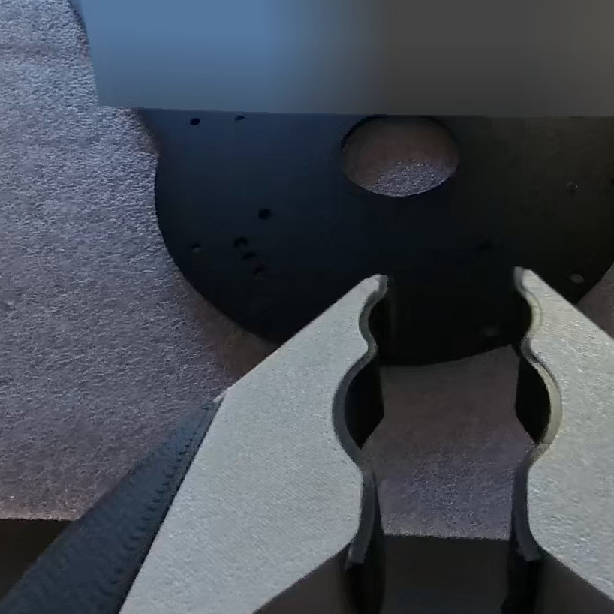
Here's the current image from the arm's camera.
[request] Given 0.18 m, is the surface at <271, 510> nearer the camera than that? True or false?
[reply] true
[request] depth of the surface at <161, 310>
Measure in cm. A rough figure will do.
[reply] 20 cm
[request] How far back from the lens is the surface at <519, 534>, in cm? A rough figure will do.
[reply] 7 cm
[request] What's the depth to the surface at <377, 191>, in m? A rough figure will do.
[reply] 0.20 m
